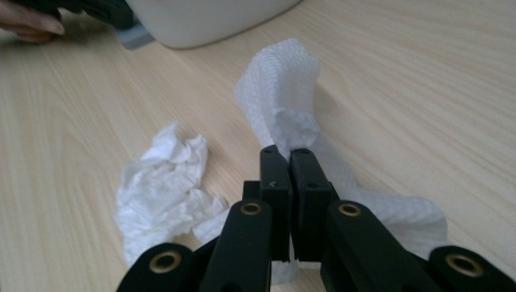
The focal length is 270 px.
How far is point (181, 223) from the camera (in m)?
0.137
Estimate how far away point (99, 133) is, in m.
0.214
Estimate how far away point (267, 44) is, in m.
0.227
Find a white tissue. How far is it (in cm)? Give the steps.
Position in the image: (163, 205)
Edges: (116, 214), (205, 163)
Size in pixels = sqrt((205 - 116)^2 + (214 - 163)^2) = 103 px
True size ≈ 5.7 cm
Distance from the camera = focal length * true size / size in pixels = 270 * 5.7 / 103 = 14.9 cm
